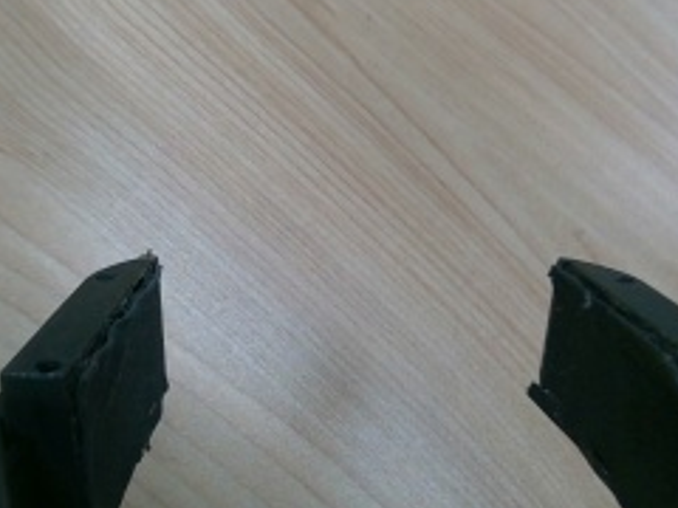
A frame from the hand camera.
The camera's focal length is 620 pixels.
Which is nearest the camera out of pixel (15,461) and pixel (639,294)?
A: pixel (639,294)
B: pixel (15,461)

B

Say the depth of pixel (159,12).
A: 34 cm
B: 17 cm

B

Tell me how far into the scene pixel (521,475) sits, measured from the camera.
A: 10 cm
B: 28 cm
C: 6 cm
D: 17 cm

D

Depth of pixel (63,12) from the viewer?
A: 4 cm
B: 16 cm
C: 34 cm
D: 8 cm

B

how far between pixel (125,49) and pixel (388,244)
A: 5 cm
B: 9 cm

B

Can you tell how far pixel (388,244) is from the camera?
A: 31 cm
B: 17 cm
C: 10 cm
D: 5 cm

B

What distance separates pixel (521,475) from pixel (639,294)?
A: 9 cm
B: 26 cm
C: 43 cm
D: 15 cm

A

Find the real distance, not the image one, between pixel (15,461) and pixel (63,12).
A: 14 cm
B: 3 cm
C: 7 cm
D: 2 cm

A

